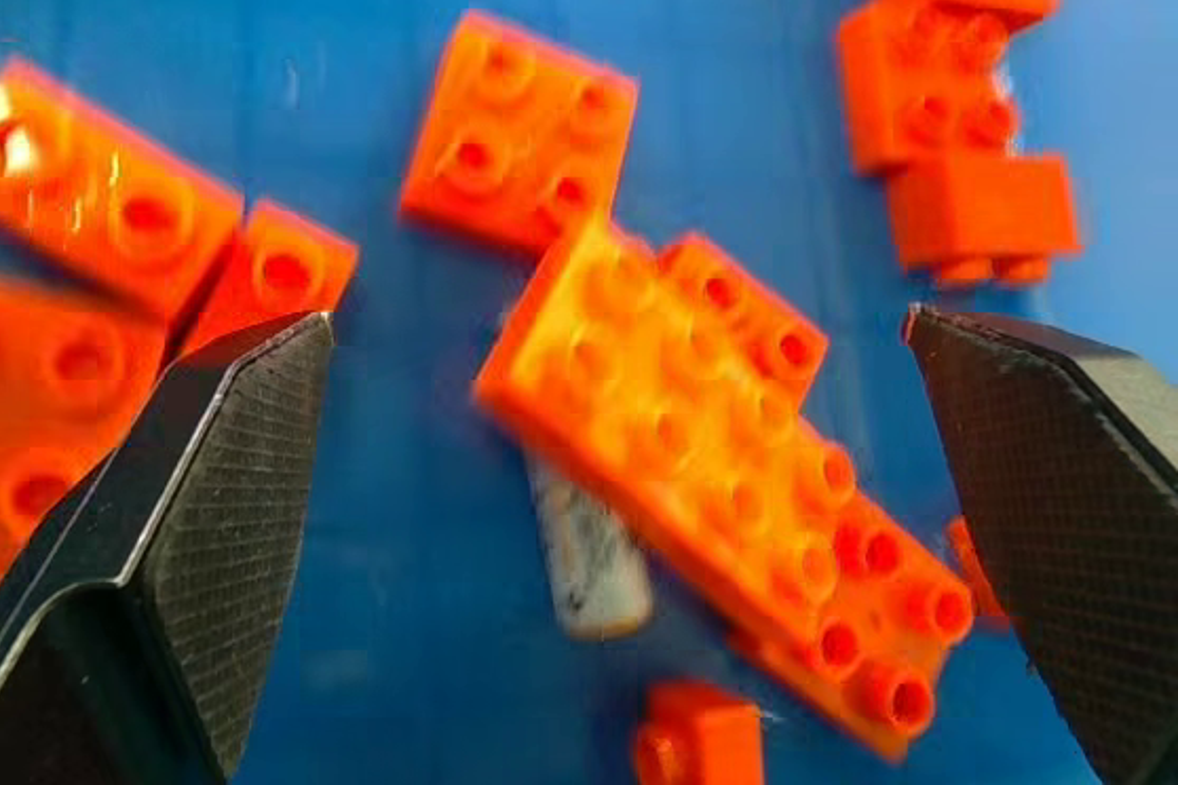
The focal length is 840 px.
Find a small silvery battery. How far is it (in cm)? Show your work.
Location: (581, 558)
Opposite edges: (545, 554), (630, 538)
Apparent size = sqrt((630 - 545)**2 + (554 - 538)**2) = 86 px
Physical size ~ 1.3 cm
Distance = focal length * physical size / apparent size = 840 * 1.3 / 86 = 12.7 cm
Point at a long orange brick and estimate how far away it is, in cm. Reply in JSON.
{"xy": [735, 482], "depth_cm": 12.2}
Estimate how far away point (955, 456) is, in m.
0.09
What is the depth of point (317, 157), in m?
0.14
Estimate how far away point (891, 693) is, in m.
0.13
